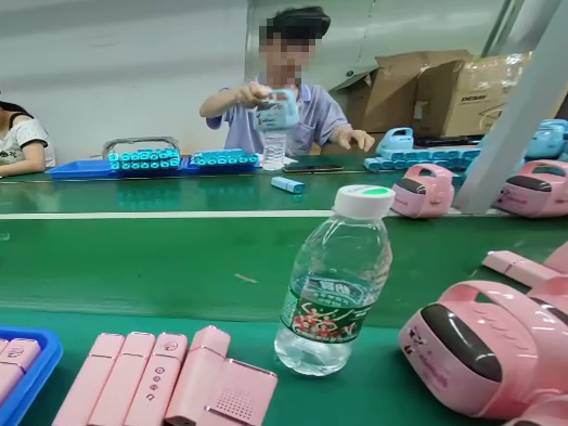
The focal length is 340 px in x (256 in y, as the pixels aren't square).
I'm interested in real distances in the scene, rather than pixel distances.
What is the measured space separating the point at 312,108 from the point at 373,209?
53.16 inches

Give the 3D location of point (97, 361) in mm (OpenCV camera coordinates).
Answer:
(-163, 183, 260)

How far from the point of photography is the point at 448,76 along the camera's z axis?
8.779 feet

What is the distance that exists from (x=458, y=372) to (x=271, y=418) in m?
0.151

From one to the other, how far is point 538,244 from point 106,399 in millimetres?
911

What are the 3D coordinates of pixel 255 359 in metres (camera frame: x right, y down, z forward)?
(-0.026, 0.199, 0.342)

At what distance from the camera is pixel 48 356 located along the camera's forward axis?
24.4 centimetres

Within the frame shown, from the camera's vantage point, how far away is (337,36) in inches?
126.84

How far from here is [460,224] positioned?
880 mm

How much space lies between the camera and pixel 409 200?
0.795 m

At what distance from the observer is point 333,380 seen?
0.331m

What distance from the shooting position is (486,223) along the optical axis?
892 mm

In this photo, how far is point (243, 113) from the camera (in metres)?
1.384

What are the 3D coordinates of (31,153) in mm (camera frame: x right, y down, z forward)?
(-977, -346, 1167)

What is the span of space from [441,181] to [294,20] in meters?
0.781

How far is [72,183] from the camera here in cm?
108.8
